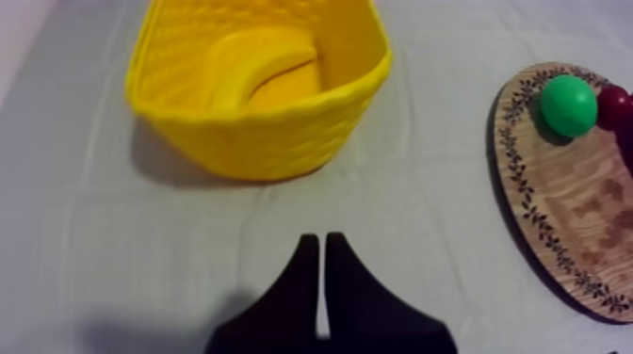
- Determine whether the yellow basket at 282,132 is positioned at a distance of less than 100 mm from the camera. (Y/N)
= N
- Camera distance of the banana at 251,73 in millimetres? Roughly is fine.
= 337
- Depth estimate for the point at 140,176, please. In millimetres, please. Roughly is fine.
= 321
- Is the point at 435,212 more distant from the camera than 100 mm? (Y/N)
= Y
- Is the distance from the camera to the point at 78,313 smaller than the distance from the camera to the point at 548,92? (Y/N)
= Y
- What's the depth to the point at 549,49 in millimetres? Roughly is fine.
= 419
